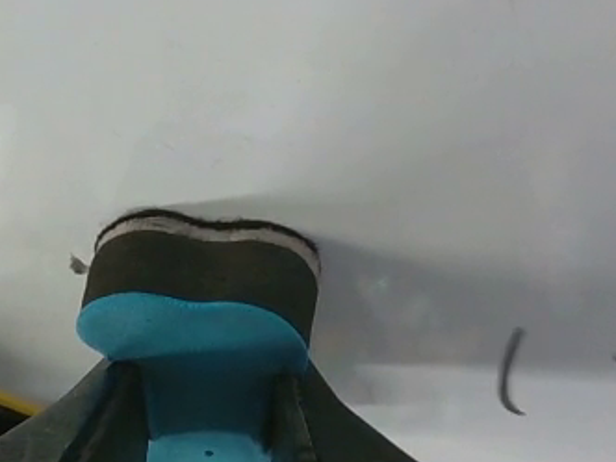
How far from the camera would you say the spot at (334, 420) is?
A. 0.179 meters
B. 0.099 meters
B.

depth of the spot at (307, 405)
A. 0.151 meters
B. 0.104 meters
B.

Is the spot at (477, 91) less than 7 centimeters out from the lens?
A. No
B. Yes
A.

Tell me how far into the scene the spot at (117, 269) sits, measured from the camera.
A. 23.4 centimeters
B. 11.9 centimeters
B.

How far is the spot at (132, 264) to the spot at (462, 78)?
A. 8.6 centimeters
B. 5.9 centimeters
B.

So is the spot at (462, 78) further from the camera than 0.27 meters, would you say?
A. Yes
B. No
B.

